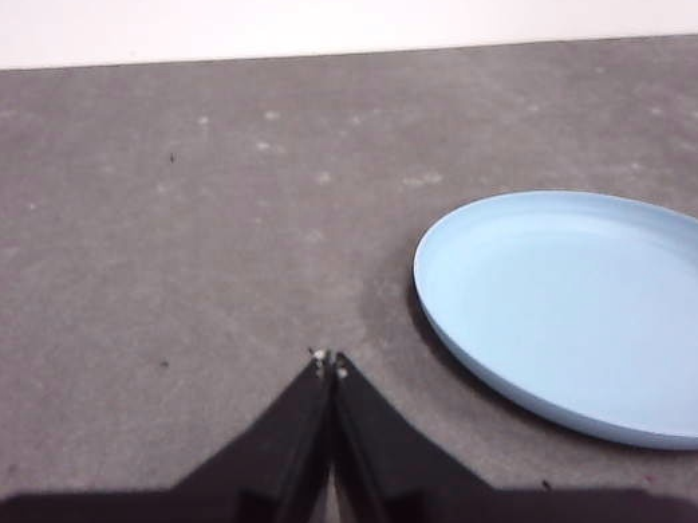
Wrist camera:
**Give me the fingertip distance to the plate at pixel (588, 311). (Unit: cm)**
25.1

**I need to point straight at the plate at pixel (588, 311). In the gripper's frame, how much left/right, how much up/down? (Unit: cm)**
right 14.3 and down 7.9

